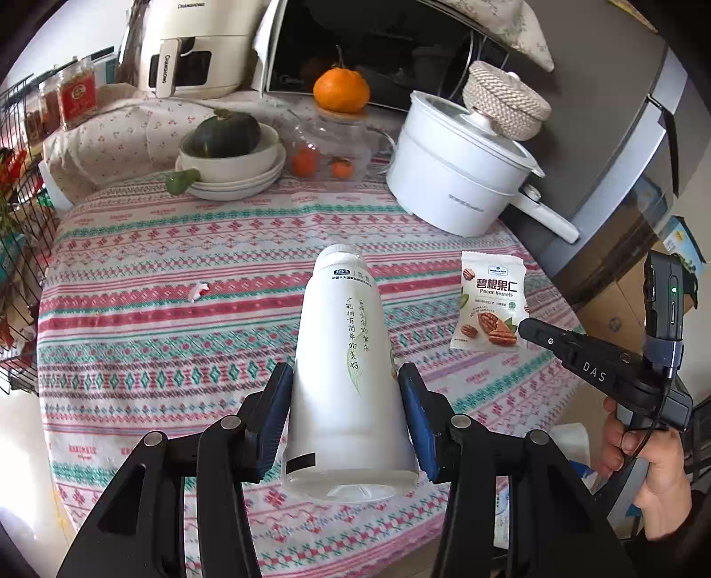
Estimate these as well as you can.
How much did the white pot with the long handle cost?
The photo doesn't show what the pot cost, so I can't tell.
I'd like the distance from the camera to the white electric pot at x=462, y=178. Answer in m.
0.314 metres.
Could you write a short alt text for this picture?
A robotic gripper works over a table with a colorful patterned cloth, with kitchen items along the back and a second, hand-held device at the right.
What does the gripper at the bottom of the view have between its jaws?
A white bottle
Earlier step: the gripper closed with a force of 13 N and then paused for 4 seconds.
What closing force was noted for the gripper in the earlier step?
13 N
